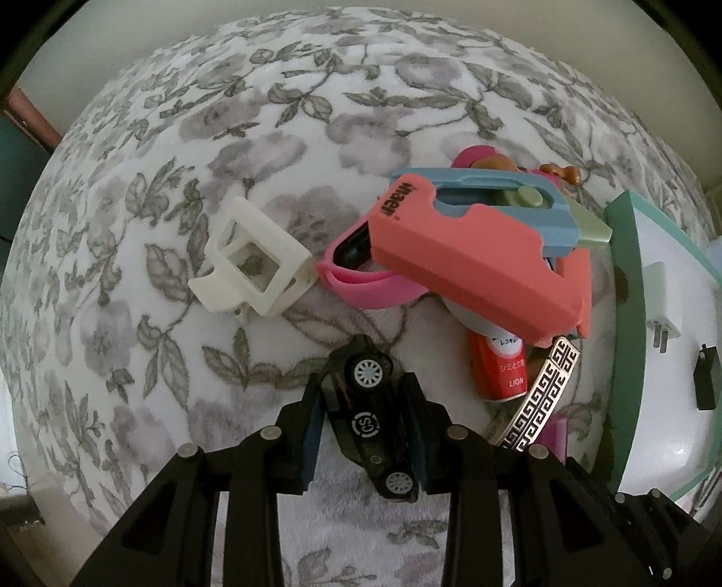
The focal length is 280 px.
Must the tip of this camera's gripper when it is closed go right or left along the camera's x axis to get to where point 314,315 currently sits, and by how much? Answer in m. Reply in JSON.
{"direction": "left", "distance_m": 0.022}

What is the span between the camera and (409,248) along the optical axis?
0.248ft

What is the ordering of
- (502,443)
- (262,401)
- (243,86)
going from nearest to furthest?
(502,443) < (262,401) < (243,86)

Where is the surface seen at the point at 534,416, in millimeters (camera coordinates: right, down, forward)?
(82, 49, 105)

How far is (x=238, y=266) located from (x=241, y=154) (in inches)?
3.29

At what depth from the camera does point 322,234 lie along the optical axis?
0.458ft

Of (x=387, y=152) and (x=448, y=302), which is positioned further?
(x=387, y=152)

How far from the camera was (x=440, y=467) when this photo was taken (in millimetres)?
69

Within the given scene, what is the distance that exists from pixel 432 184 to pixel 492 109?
5.97 inches

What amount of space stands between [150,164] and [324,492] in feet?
0.878

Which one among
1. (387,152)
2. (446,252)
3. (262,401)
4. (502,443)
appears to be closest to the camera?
(446,252)

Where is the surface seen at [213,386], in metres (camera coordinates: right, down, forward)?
(-0.077, 0.040, 0.128)

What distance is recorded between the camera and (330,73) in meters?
0.162

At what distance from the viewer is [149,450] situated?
0.395 feet

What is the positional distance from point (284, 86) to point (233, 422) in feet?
0.775

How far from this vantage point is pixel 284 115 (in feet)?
0.517

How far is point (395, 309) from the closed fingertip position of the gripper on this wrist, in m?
0.039

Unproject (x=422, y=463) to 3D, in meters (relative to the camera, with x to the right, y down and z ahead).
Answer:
(0.019, 0.047, 0.074)

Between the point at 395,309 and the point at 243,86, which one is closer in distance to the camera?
the point at 395,309

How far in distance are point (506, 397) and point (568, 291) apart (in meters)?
0.060

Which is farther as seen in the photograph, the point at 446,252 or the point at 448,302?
the point at 448,302

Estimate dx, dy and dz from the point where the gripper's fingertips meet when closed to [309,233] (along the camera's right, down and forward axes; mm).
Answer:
(-26, -75, 9)

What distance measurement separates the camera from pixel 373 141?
0.491 ft

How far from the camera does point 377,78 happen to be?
0.525 ft

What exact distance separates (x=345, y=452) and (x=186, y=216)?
16.6 centimetres

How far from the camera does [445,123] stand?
0.495 feet

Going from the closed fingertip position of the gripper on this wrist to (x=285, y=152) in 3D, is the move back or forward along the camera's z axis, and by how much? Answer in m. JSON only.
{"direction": "forward", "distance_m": 0.021}
